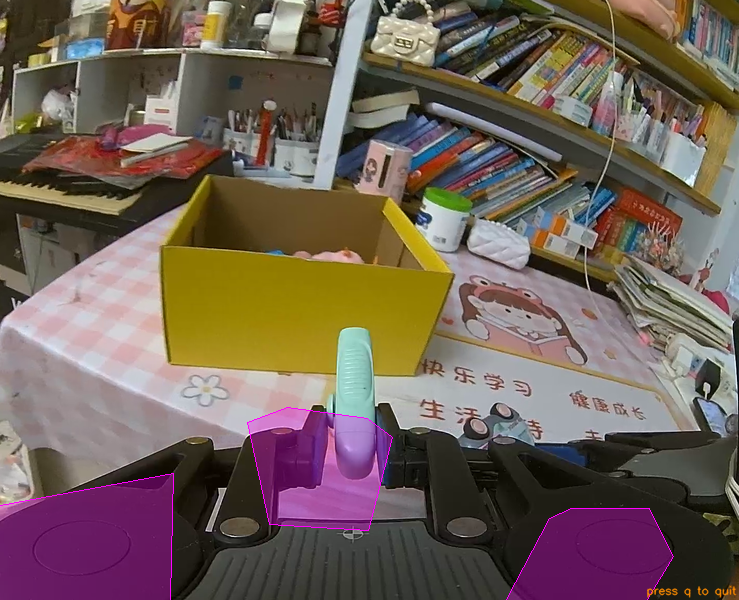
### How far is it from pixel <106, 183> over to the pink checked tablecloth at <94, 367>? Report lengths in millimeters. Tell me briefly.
approx 447 mm

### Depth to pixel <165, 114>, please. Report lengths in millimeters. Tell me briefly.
Estimated at 806 mm.

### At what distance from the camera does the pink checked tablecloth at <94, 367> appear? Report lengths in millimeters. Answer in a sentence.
The pink checked tablecloth at <94, 367> sits about 278 mm away.

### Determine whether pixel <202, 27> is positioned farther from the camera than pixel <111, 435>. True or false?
True.

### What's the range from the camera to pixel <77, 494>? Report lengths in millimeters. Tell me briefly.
Looks like 54 mm.

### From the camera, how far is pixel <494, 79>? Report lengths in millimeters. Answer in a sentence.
Pixel <494, 79> sits about 701 mm away.

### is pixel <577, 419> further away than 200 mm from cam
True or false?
True.

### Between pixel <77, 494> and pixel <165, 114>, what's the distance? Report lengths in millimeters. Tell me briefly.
Around 1020 mm.

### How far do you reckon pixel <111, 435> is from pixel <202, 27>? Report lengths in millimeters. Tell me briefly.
approx 886 mm

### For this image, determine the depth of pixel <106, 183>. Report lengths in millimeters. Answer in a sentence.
It's about 555 mm away.

